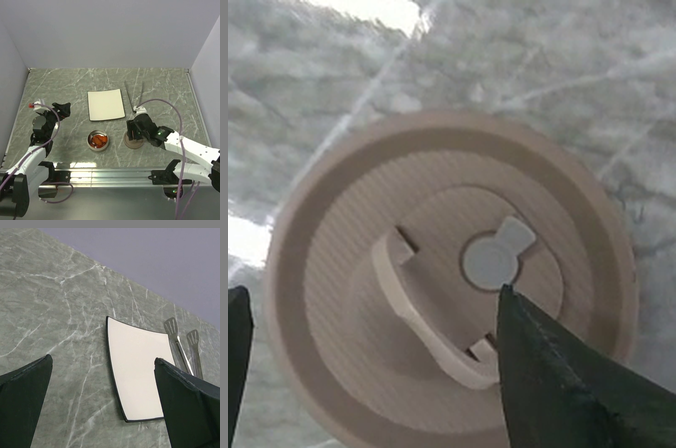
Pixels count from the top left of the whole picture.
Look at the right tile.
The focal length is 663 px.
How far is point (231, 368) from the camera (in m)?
0.134
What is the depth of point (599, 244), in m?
0.193
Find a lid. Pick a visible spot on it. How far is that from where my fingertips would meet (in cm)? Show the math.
Where the fingertips would meet: at (369, 306), depth: about 14.9 cm
Lid: at (347, 253), depth: about 21.1 cm
Forward = object depth - fingertip depth = 21.1 - 14.9 = 6.2 cm
Right of the fingertips: about -0.9 cm
Down from the fingertips: about -0.9 cm
Total distance = sqrt(forward^2 + right^2 + down^2) = sqrt(6.2^2 + (-0.9)^2 + (-0.9)^2) = 6.3 cm
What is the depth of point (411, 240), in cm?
20.2
